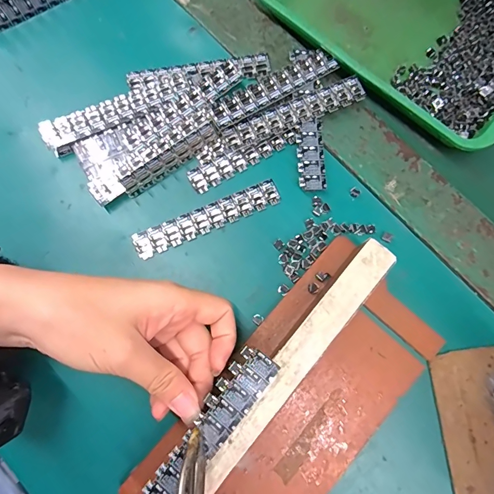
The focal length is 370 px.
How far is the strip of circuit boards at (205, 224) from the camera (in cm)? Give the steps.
Opposite edges: (135, 249), (278, 191)
Real span ≈ 11.2 cm
Apparent span = √((278 − 135)² + (249 − 191)²) = 154 px
Distance from the camera = focal length × real span ÷ apparent span = 370 × 11.2 ÷ 154 = 26.9 cm
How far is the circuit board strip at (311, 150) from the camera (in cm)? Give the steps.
Opposite edges: (307, 121), (313, 191)
Real span ≈ 5.1 cm
Apparent span = √((313 − 307)² + (191 − 121)²) = 70 px
Distance from the camera = focal length × real span ÷ apparent span = 370 × 5.1 ÷ 70 = 27.0 cm
